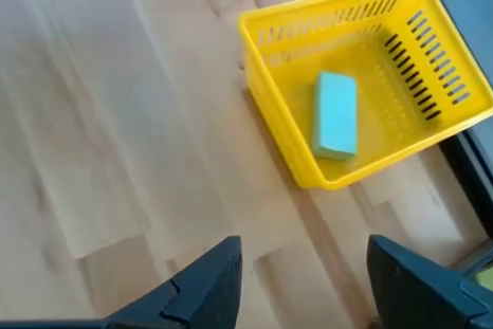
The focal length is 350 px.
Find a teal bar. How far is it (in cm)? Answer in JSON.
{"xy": [334, 114], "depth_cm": 24.3}
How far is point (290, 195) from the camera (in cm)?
23.8
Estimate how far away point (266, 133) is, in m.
0.245
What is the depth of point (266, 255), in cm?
22.2
